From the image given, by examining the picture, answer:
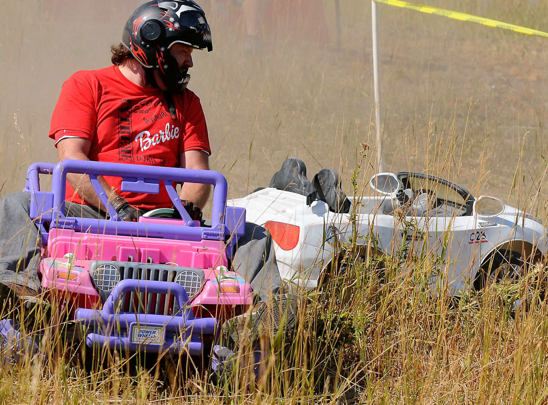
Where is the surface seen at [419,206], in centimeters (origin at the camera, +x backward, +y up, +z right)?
(-764, -2, 83)

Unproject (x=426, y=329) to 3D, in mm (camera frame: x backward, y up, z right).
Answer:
(-6170, -587, 704)

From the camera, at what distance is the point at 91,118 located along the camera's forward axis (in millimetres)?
6757

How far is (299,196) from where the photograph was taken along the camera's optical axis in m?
7.98

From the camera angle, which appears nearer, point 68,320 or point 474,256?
point 68,320

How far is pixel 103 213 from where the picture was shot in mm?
6368

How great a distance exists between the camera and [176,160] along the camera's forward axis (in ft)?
23.8

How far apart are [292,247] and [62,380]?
103 inches

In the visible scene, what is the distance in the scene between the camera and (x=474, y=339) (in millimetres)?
5203

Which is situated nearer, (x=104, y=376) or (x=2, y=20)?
(x=104, y=376)

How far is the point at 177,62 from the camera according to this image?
7.03 m

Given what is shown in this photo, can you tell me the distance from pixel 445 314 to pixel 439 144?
1.24 m

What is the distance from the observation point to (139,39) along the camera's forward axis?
6.95 m

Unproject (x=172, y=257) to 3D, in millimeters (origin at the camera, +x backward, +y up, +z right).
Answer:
(-5544, -229, -420)

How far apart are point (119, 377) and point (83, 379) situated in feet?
0.45

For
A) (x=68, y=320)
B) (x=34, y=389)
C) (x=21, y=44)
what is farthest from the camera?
(x=21, y=44)

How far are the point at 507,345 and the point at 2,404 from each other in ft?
7.28

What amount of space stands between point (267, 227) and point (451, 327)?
1.45m

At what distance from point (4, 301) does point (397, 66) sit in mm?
19915

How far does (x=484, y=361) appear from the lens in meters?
4.79

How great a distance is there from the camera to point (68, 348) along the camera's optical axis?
5.18 meters

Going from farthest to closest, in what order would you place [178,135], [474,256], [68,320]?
[178,135] → [474,256] → [68,320]

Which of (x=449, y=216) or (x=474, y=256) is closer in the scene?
(x=474, y=256)
